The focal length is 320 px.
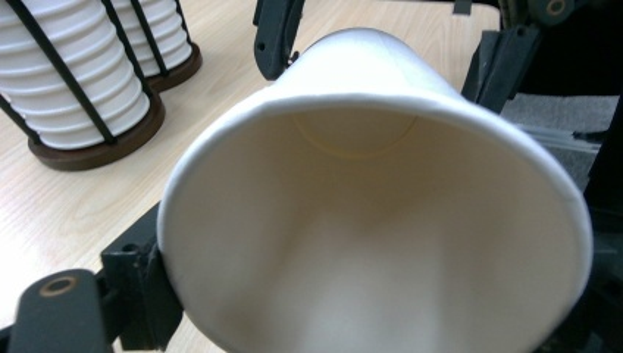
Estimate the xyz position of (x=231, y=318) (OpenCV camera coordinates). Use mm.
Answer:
(-19, 34, 76)

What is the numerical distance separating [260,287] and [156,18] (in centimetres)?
29.4

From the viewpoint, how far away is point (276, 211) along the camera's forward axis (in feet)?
0.320

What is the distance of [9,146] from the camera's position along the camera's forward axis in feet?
0.901

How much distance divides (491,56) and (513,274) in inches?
3.13

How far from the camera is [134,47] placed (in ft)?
0.938

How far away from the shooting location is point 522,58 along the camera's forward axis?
0.105 metres

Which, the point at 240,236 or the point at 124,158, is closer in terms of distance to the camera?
the point at 240,236

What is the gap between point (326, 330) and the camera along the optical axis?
8.5cm

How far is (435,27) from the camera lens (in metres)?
0.365

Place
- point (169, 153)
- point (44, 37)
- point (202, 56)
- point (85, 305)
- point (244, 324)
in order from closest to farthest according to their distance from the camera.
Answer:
1. point (85, 305)
2. point (244, 324)
3. point (44, 37)
4. point (169, 153)
5. point (202, 56)

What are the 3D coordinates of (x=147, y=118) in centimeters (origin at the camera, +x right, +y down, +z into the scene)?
(-13.6, -4.8, 26.4)

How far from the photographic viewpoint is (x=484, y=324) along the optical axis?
7.2 cm

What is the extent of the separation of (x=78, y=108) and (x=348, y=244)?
0.723 ft

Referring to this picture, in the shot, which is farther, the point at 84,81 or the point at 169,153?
the point at 169,153

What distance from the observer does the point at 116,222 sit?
208 mm

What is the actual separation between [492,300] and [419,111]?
0.175ft

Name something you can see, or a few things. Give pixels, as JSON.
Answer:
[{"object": "cup", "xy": [368, 221]}]
